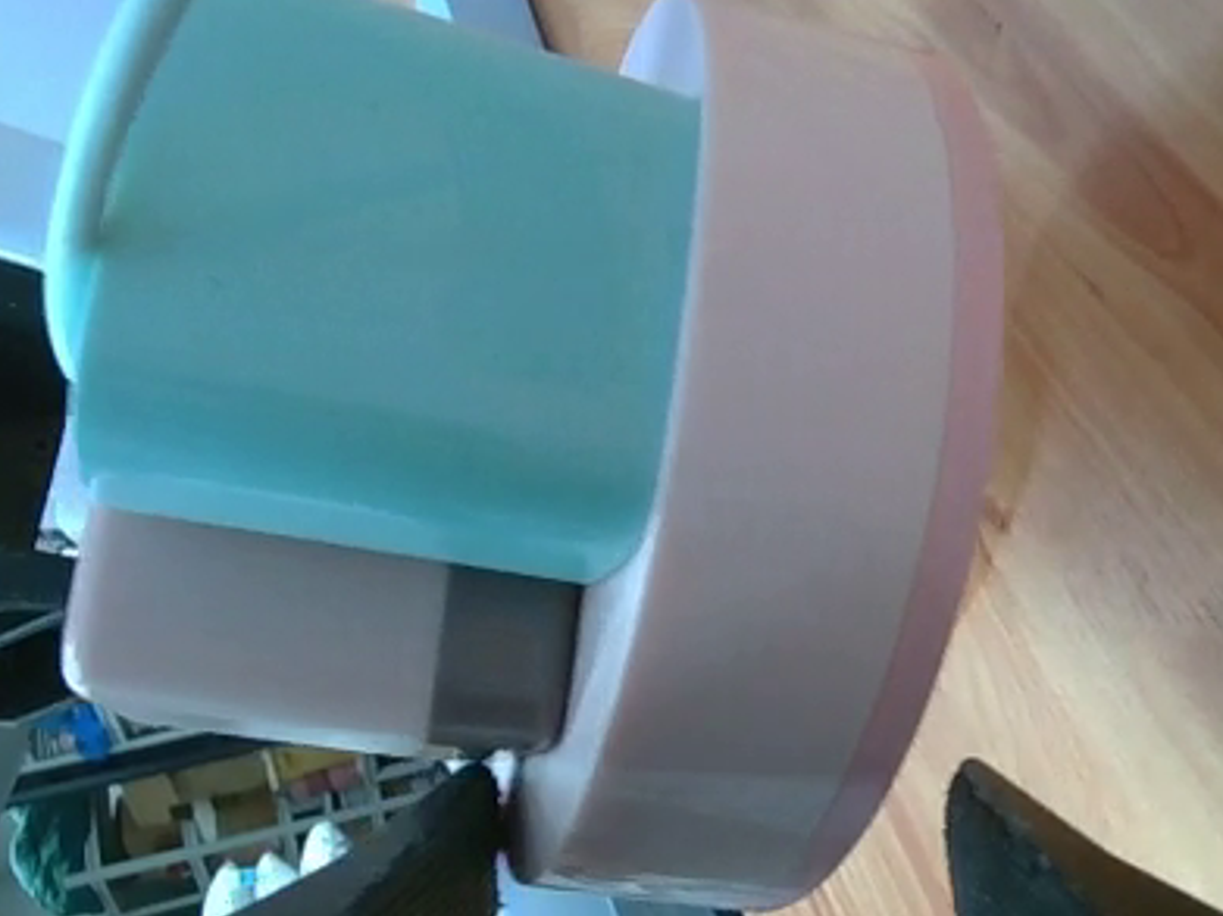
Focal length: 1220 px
Grasp planning: width of the teal charger (m)?
=> 0.045 meters wide.
Can you tell how far the teal charger is from the camera (m)?
=> The camera is 0.089 meters from the teal charger.
